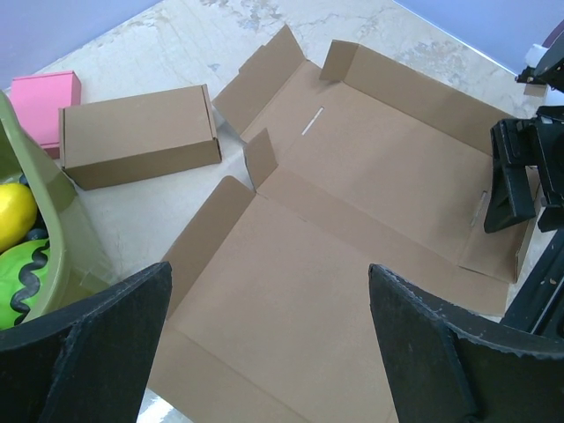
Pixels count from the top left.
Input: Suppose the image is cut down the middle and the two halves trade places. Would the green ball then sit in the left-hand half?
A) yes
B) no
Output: B) no
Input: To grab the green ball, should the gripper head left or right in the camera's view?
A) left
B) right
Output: A) left
